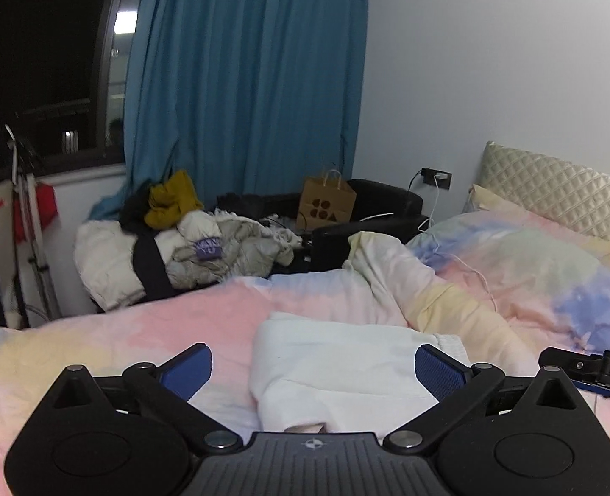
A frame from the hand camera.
Along the viewing direction, how far away is the black chair seen at (378, 204)? Report lengths in centimeters. Tell me briefly. Write "skip" for anything that's not in the picture. Close to 177.8 cm.
What's the camera depth reading for the brown paper bag? Report lengths in centimeters. Answer in a sentence. Write "skip" for anything that's not in the picture. It's roughly 180.9 cm from the lens.
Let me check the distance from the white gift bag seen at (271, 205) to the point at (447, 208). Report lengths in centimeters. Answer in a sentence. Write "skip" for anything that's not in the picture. skip
Where in the image do you see a white garment, and how far from the camera (in centimeters)? Write "skip" for anything that's not in the picture. (336, 370), 44.1 cm
